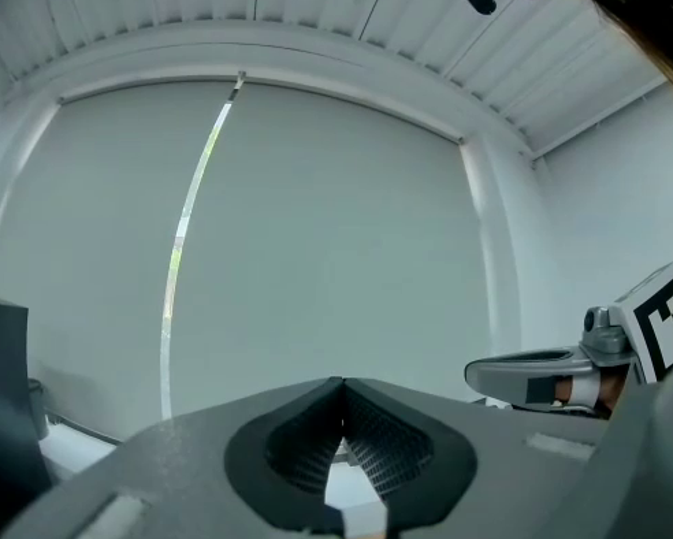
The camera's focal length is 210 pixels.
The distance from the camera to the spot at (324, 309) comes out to 86.6 cm.
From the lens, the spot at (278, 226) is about 89.3 cm away.
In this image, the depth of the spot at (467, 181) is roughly 139.1 cm.
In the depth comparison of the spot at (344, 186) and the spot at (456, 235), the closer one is the spot at (344, 186).
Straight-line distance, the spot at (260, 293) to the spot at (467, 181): 164.9 cm.
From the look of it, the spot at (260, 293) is 81.0 cm from the camera.
